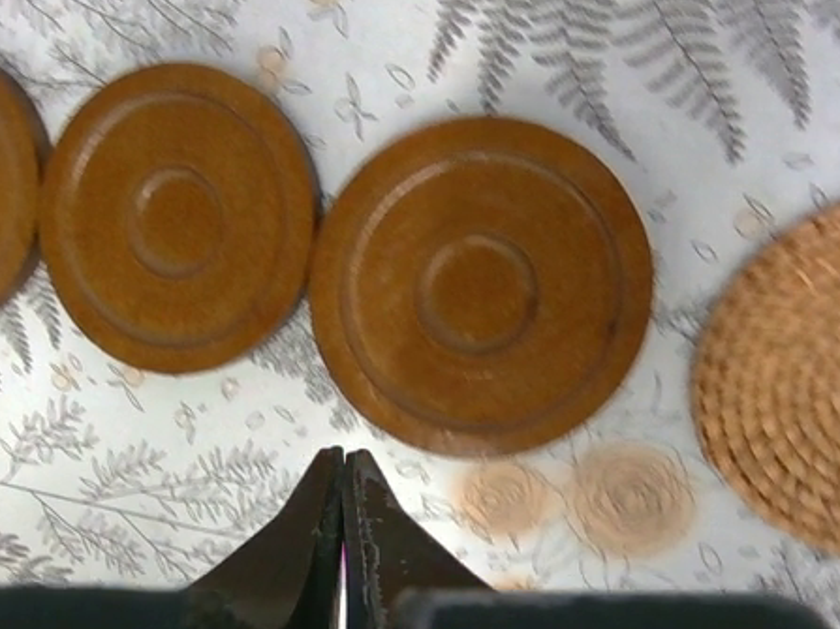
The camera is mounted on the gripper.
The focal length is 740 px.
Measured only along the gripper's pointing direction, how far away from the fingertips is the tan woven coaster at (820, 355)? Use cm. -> about 5.9 centimetres
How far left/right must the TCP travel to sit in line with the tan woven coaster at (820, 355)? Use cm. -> 13.8 centimetres right
